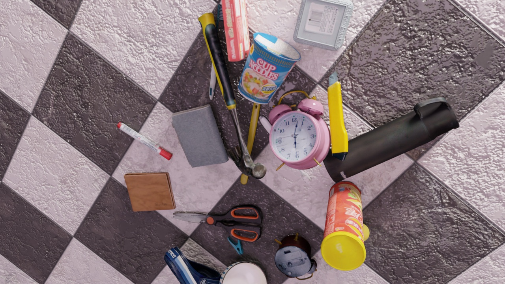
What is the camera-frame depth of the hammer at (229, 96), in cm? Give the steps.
Edge pixels: (198, 17), (254, 178)
True size across the view: about 33.6 cm
Size in the image = sqrt((254 - 198)^2 + (178 - 17)^2) = 170 px
Focal length: about 360 px
Distance = focal length * true size / size in the image = 360 * 33.6 / 170 = 71.2 cm
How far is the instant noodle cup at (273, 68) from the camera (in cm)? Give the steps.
Edge pixels: (282, 39), (242, 95)
True size across the view: about 13.1 cm
Size in the image = sqrt((282 - 242)^2 + (95 - 39)^2) = 69 px
Distance = focal length * true size / size in the image = 360 * 13.1 / 69 = 68.3 cm
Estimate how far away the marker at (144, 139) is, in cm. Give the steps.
Edge pixels: (117, 123), (171, 157)
True size across the view: about 14.8 cm
Size in the image = sqrt((171 - 117)^2 + (157 - 123)^2) = 64 px
Distance = focal length * true size / size in the image = 360 * 14.8 / 64 = 83.2 cm
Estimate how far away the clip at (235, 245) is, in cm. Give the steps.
Edge pixels: (228, 236), (242, 254)
True size across the view: about 5.5 cm
Size in the image = sqrt((242 - 228)^2 + (254 - 236)^2) = 23 px
Distance = focal length * true size / size in the image = 360 * 5.5 / 23 = 86.1 cm
